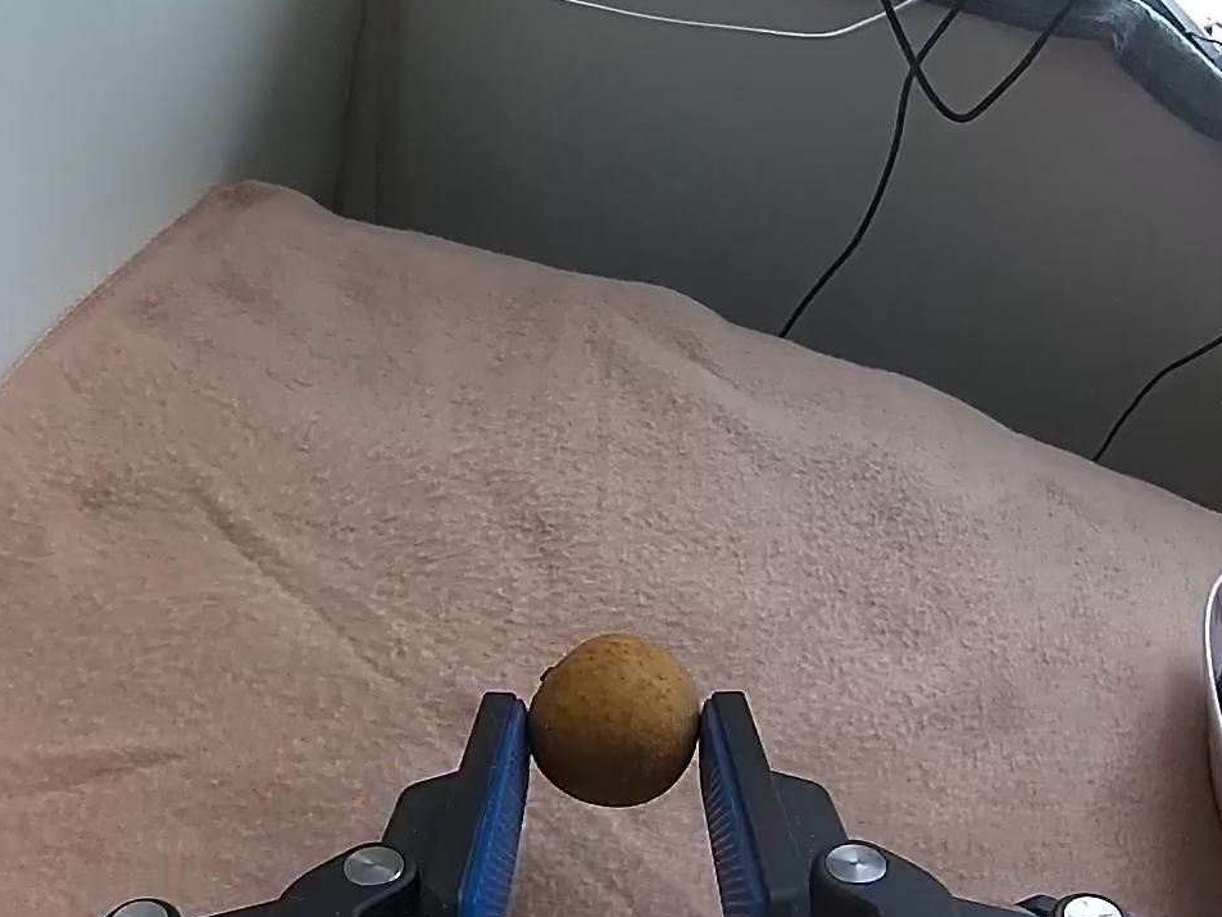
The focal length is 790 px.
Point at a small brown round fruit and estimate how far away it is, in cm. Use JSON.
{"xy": [618, 711], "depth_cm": 11.2}
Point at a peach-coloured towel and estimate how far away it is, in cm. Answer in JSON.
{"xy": [319, 479], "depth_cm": 18.0}
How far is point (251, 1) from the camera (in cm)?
21.7
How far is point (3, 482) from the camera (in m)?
0.144
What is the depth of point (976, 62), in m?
0.311
